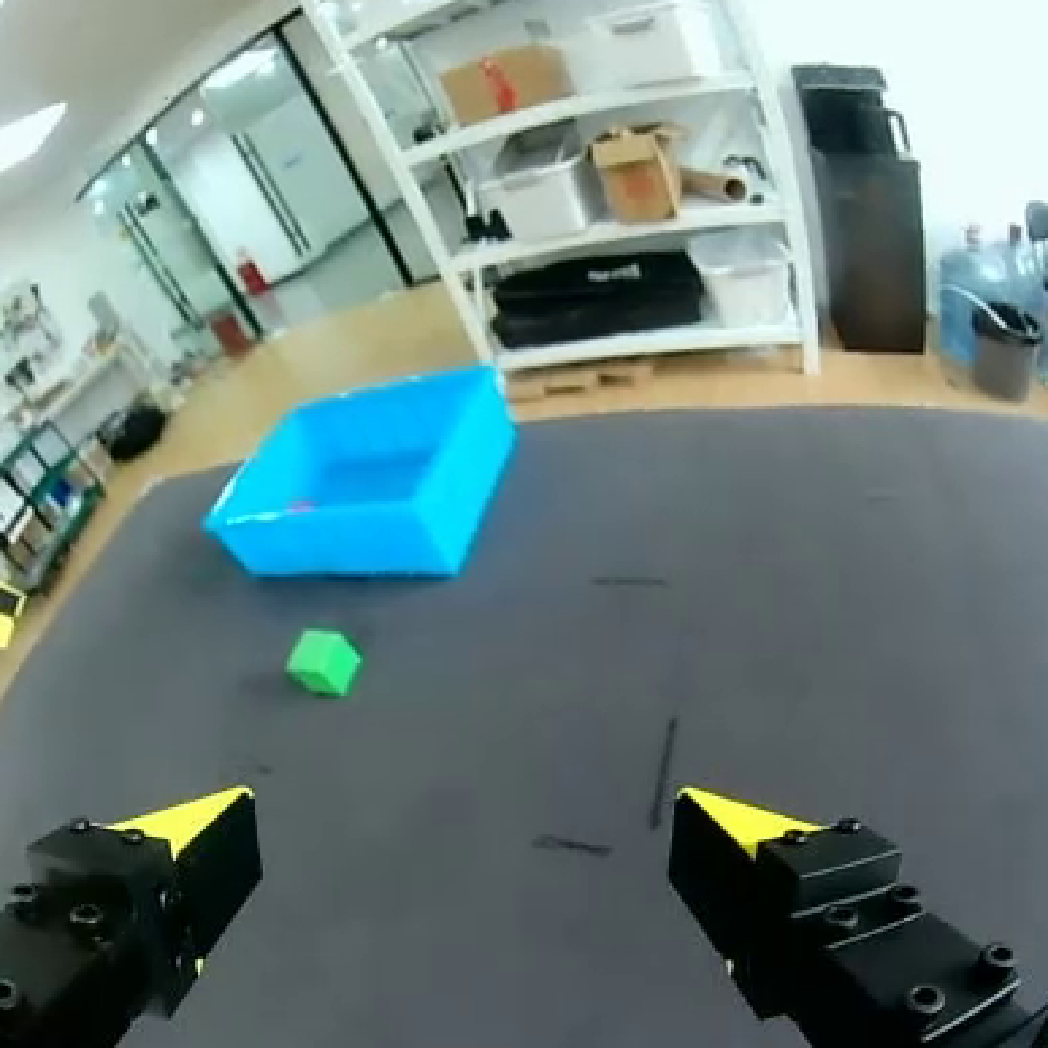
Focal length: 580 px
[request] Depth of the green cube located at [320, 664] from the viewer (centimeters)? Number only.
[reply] 35.2
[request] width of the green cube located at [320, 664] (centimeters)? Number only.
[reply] 4.7
